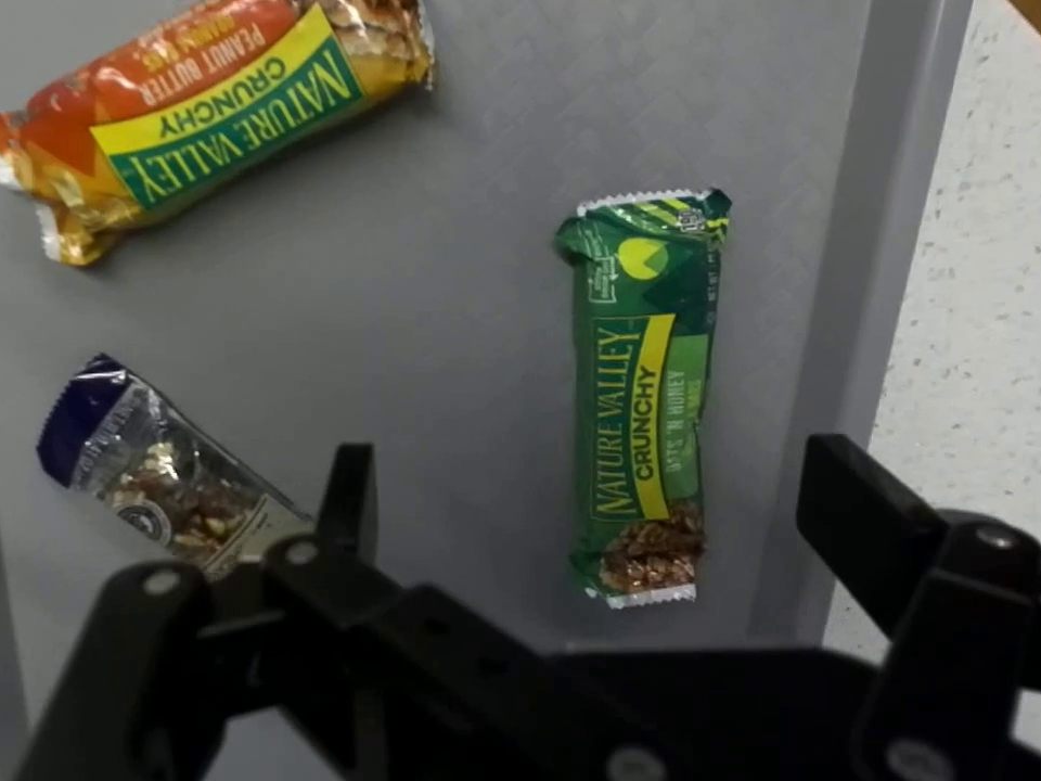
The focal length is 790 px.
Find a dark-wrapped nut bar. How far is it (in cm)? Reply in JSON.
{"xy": [174, 468], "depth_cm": 24.5}
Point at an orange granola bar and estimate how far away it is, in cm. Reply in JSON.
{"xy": [215, 114], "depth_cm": 20.2}
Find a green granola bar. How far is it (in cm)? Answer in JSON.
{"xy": [644, 400], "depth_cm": 23.5}
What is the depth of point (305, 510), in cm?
26.8
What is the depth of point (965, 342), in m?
0.27
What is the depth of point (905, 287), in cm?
26.1
